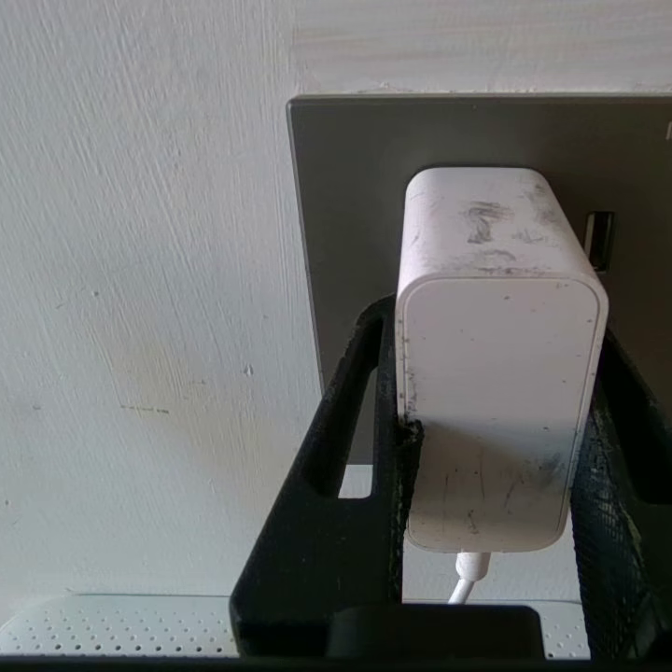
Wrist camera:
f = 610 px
In this frame rotated by 180 degrees, is the white adapter to the left or right of the dark grey wall socket?
Answer:
right
If the photo is rotated 90 degrees clockwise, which ends up farther right: the dark grey wall socket or the white adapter?
Answer:
the dark grey wall socket
A tight bounding box around the white adapter must grow to also include the dark grey wall socket. Which side edge has to be pushed outward, the left or right one?
Answer:
right
In standard image coordinates, where y grows downward, which of the white adapter or the dark grey wall socket has the larger y value?
Answer:
the white adapter
